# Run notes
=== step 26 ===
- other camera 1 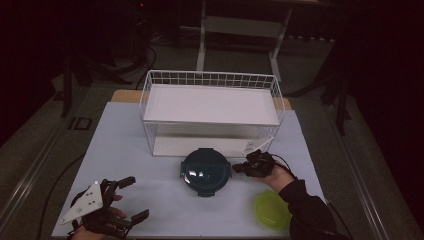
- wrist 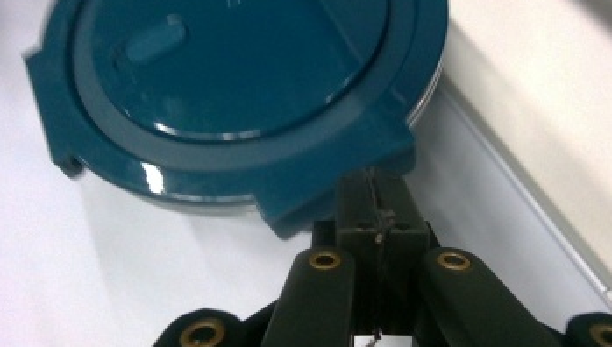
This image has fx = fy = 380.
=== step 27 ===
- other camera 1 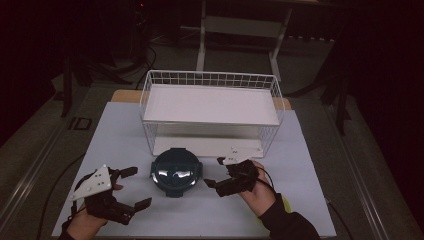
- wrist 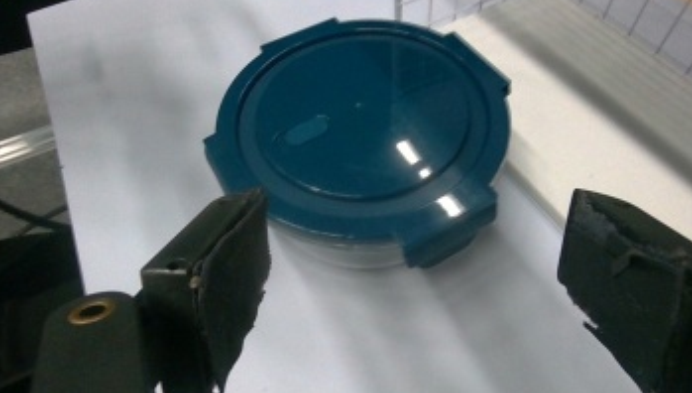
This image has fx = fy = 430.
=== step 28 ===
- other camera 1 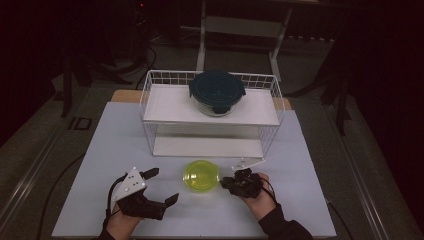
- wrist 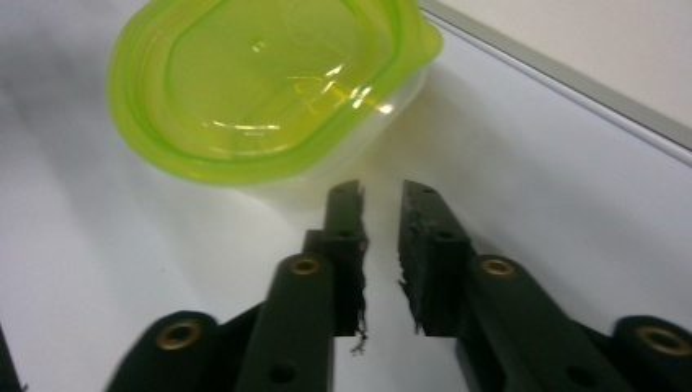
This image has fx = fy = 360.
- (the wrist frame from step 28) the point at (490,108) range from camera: 162mm
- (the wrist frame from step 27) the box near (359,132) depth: 207mm
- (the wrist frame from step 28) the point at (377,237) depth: 146mm
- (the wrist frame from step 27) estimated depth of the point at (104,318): 66mm
